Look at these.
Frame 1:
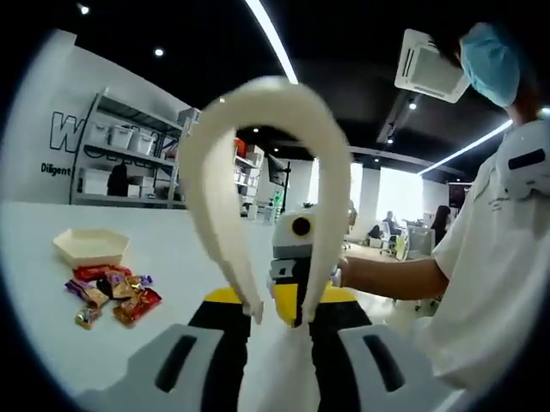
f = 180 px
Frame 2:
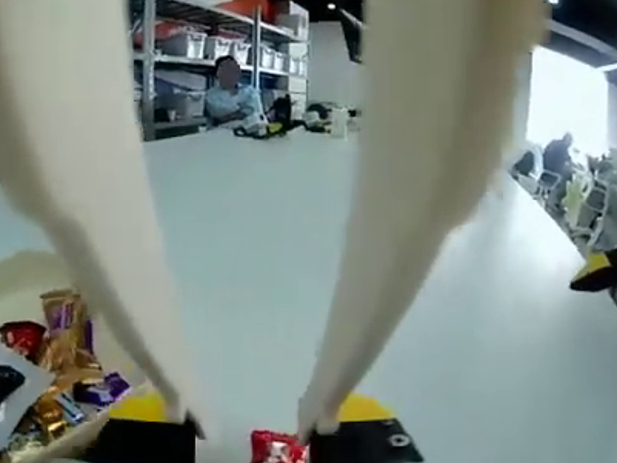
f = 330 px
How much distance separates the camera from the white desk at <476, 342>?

21 centimetres

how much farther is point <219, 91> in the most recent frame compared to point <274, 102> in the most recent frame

60 centimetres

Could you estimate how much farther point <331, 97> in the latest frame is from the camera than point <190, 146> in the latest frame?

345 centimetres

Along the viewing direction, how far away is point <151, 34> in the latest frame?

181 centimetres

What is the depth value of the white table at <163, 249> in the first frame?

41 centimetres

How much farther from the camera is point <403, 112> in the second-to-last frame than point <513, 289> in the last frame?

225 centimetres

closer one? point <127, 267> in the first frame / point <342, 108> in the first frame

Point <127, 267> in the first frame

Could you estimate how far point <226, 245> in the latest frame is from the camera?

31 centimetres

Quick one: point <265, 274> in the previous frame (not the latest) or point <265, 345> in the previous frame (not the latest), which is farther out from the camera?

Point <265, 274> in the previous frame (not the latest)

